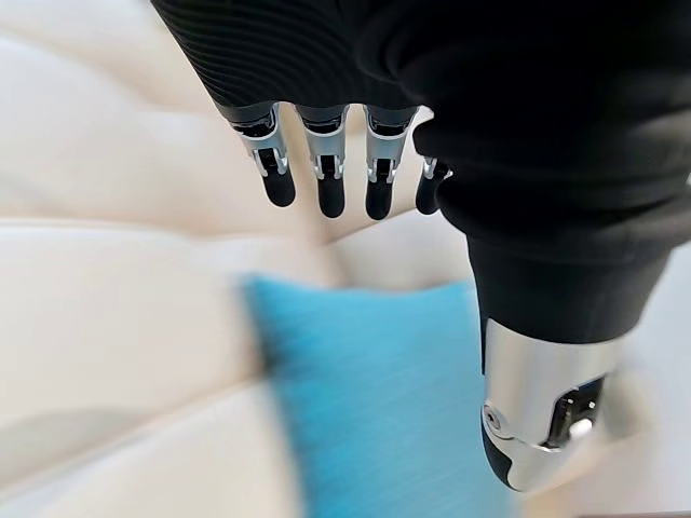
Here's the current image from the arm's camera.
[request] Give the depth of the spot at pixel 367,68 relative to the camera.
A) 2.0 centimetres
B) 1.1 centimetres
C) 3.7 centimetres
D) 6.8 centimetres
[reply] D)
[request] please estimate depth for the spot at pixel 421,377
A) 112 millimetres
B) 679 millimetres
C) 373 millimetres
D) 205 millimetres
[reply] C)
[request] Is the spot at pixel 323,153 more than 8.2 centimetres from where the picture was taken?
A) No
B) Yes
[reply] B)
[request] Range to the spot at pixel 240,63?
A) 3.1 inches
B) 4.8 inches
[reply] A)
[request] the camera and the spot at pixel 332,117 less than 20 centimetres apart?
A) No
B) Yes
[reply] B)
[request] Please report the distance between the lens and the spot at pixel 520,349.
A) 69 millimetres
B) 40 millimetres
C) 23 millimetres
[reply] A)
